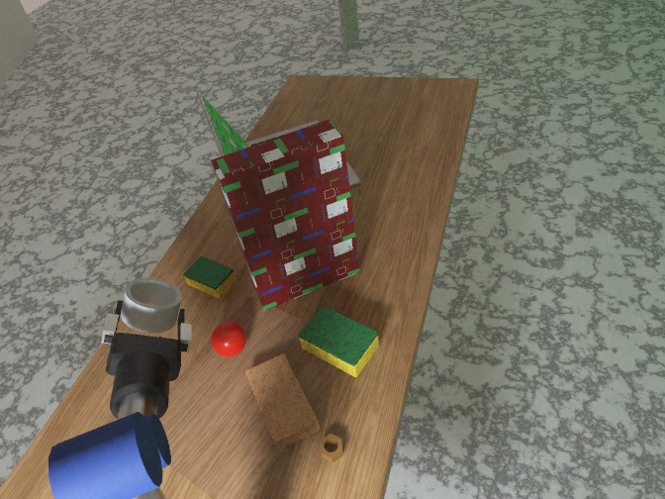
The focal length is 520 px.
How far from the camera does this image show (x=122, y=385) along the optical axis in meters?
0.647

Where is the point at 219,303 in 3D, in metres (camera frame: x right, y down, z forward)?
(-0.220, 0.104, 1.003)

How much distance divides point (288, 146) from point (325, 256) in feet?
0.775

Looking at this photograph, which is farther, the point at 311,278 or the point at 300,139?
the point at 311,278

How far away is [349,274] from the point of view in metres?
1.009

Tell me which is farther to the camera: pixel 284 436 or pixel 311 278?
pixel 311 278

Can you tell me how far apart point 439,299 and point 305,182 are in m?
1.381

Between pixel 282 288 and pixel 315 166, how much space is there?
25.5cm

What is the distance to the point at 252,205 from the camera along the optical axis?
0.812 m

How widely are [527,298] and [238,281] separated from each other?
4.525 feet

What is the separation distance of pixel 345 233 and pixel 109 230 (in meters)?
2.081

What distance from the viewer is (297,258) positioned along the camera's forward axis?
925 mm

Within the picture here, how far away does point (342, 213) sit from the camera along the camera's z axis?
0.900m

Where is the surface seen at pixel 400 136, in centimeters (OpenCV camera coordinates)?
(16.9, -28.6, 132.9)

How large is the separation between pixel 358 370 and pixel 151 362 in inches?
13.00

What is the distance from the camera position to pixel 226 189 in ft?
2.538

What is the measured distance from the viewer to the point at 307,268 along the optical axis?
951mm

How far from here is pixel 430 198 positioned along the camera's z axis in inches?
45.15

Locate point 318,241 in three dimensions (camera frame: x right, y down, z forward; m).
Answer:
(-0.026, -0.015, 0.918)

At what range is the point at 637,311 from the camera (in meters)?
1.951
